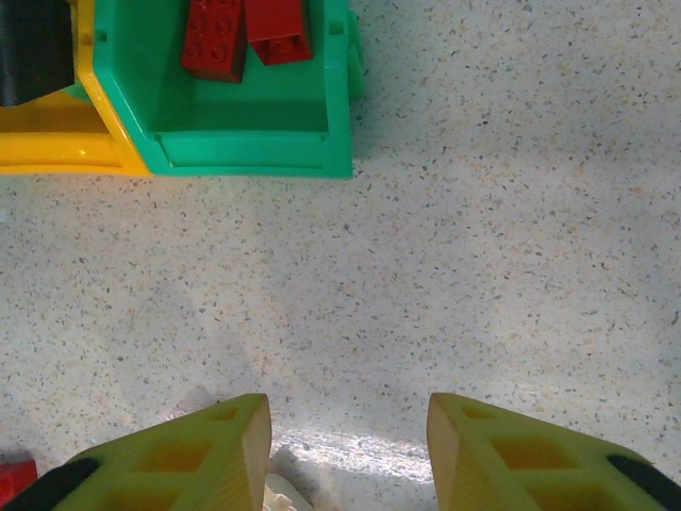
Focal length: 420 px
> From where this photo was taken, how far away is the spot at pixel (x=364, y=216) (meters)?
0.257
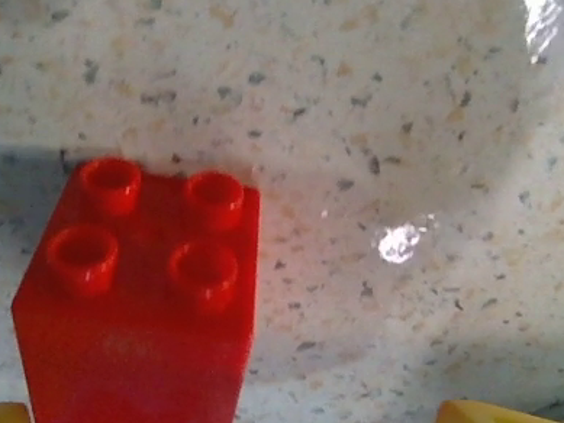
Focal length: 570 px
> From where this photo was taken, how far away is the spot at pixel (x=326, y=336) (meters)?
0.122
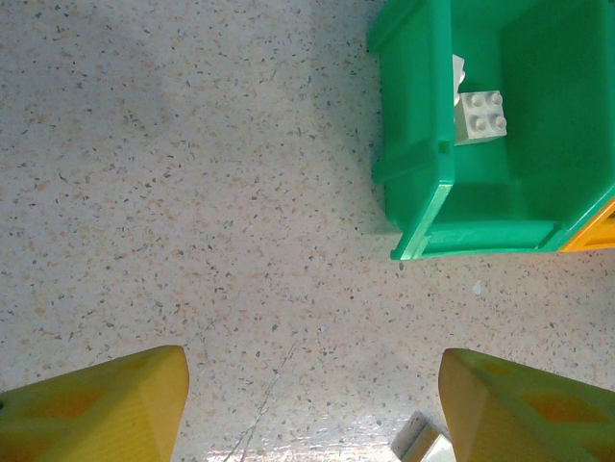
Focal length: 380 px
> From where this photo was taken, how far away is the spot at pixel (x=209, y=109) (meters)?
0.230
